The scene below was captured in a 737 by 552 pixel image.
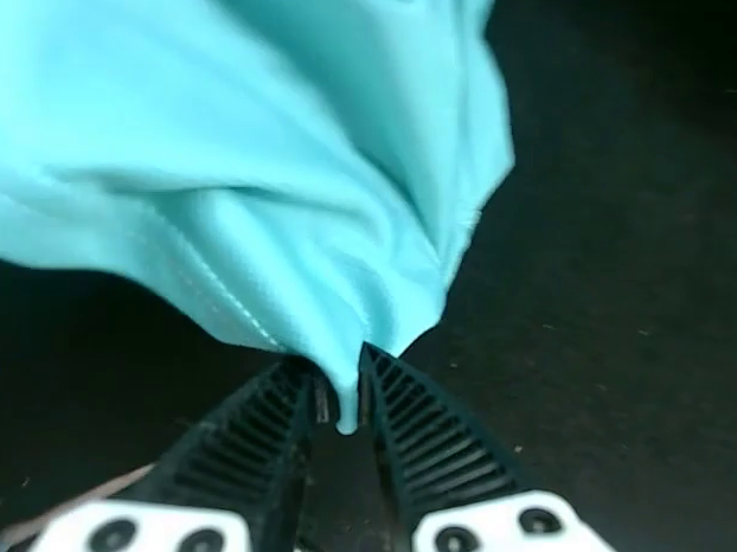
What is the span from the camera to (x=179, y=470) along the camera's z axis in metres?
0.09

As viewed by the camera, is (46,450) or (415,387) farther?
(46,450)

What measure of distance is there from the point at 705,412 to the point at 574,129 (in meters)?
0.12

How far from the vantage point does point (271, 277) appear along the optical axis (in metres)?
0.13

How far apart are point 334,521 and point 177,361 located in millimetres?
82

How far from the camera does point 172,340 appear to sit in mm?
186

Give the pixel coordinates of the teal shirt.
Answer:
(264,169)

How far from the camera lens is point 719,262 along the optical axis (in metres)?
0.20

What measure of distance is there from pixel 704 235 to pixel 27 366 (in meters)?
0.24

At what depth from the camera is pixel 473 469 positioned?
0.296 feet

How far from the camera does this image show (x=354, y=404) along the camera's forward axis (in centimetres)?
12.5

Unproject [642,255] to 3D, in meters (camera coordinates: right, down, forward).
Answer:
(0.099, -0.007, 0.195)

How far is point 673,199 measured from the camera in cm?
19.2

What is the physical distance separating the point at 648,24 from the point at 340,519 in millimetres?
203

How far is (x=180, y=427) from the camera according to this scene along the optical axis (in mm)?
193

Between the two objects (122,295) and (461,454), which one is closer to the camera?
(461,454)

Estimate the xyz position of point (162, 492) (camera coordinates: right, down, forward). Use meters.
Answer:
(-0.031, 0.033, 0.082)
